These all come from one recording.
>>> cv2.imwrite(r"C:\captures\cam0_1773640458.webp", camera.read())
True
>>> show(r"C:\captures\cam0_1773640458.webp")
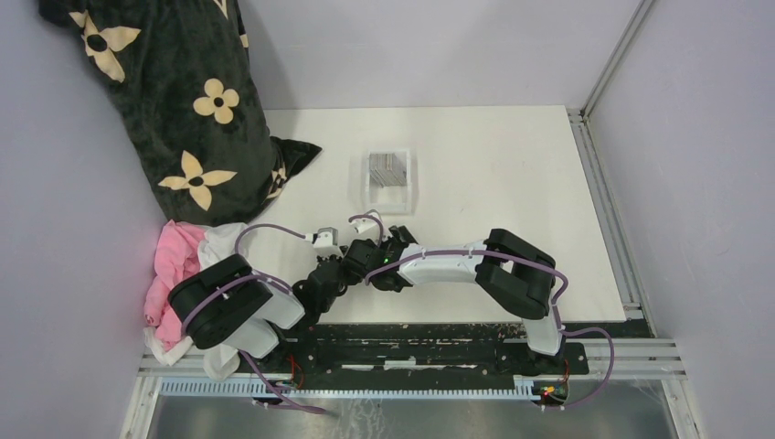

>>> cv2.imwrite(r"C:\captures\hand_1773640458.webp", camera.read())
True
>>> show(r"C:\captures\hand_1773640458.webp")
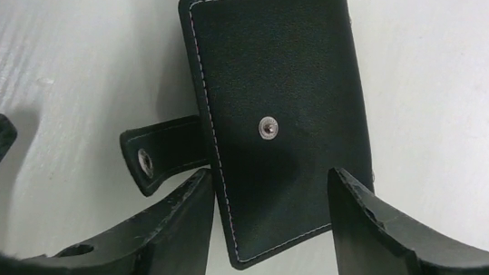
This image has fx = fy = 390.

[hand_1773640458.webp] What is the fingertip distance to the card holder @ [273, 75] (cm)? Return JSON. {"result_cm": 3.7}
